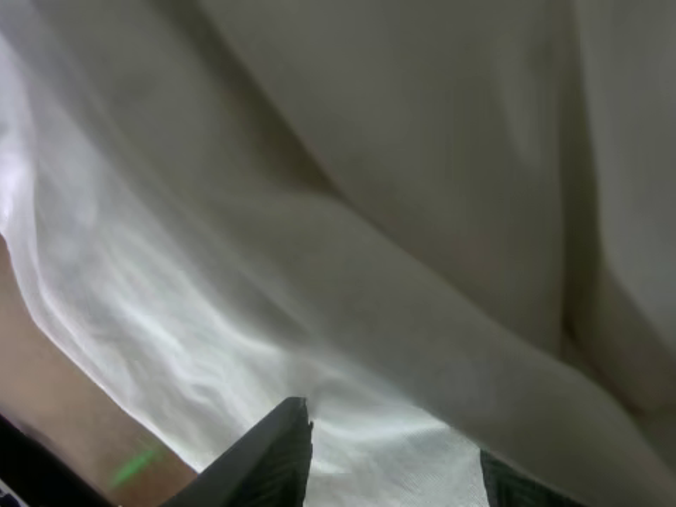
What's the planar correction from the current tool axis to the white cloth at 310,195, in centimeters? left: 2.0 cm; up: 3.8 cm
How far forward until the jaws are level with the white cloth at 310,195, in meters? 0.033 m
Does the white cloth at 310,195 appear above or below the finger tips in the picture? above
